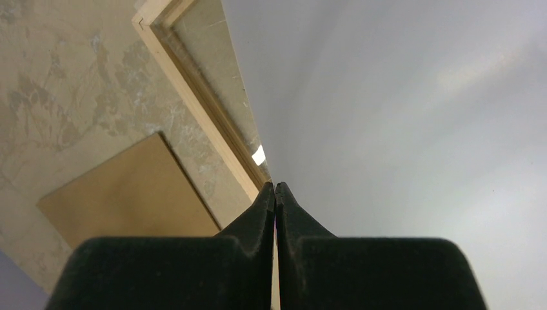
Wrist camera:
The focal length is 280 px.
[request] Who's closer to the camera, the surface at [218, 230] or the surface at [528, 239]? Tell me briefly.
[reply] The surface at [528, 239], I think.
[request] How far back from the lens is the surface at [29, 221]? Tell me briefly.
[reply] Roughly 47.4 cm from the viewpoint.
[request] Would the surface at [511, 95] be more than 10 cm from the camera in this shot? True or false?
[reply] True
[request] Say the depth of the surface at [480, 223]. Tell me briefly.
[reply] Close to 21.8 cm.
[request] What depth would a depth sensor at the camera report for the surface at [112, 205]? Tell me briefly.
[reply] 37.6 cm from the camera.
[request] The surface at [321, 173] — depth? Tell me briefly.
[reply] About 24.2 cm.
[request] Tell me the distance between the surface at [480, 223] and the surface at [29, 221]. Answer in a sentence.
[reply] I'd say 64.2 cm.
